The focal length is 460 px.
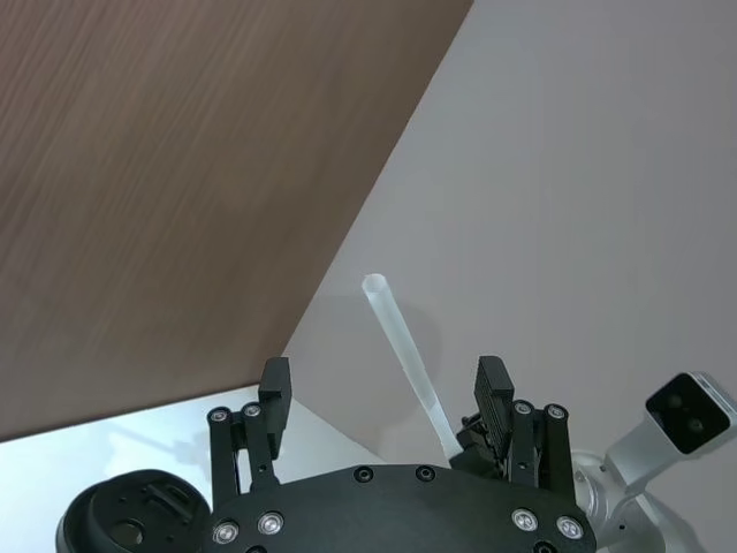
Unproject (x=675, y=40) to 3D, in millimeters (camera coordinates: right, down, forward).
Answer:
(476, -368, 694)

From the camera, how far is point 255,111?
471mm

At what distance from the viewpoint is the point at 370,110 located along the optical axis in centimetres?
68.6

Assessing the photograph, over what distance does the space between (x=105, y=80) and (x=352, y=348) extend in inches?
23.79

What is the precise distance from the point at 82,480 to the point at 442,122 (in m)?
0.73

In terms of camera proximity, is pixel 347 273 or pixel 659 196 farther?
pixel 347 273

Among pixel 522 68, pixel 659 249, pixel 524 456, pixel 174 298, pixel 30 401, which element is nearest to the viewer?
pixel 524 456

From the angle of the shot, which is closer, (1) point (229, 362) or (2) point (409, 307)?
(1) point (229, 362)

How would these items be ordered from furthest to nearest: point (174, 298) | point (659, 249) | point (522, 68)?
point (522, 68)
point (659, 249)
point (174, 298)

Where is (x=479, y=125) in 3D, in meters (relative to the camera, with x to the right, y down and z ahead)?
(0.195, -0.267, 0.786)

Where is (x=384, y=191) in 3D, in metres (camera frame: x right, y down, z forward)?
(0.030, -0.160, 0.834)

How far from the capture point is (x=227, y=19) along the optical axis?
384mm

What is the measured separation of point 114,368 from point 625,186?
75.5 cm

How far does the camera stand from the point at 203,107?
409mm

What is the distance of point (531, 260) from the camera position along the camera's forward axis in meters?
0.75

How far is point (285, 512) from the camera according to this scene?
0.349ft

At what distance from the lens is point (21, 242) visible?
1.078 feet

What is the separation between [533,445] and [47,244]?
37.3cm

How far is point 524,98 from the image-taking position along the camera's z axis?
0.76 m

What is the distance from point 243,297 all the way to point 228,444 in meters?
0.53

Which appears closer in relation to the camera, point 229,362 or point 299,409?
point 229,362

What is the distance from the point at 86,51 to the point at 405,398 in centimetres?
67.2

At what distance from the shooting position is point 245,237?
57.5cm
